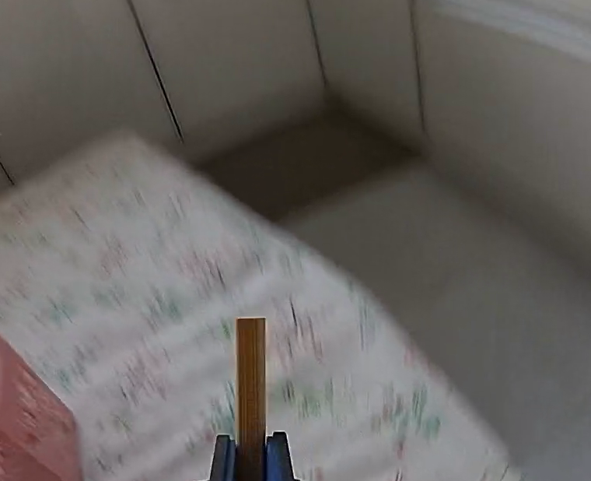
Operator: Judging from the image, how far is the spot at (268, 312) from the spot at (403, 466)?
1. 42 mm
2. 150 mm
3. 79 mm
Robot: 2.
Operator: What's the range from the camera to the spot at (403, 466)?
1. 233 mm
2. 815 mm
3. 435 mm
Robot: 1.
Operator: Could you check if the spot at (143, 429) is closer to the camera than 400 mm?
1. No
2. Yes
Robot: 2.
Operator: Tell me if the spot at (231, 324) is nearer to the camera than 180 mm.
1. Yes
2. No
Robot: 2.
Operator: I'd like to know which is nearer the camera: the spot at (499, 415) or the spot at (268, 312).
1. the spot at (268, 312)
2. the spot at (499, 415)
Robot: 1.
